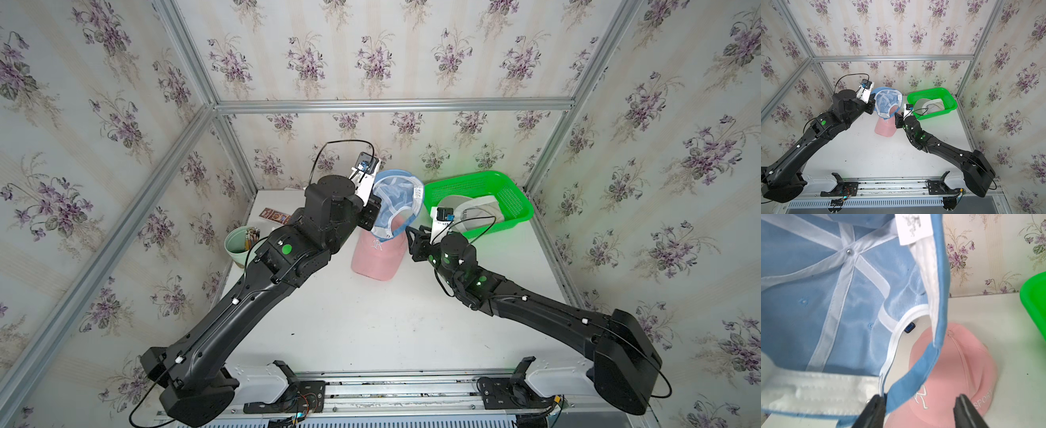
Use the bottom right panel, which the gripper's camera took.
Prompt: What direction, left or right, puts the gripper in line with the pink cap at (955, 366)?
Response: Right

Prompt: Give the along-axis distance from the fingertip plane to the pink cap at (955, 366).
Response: 149 mm

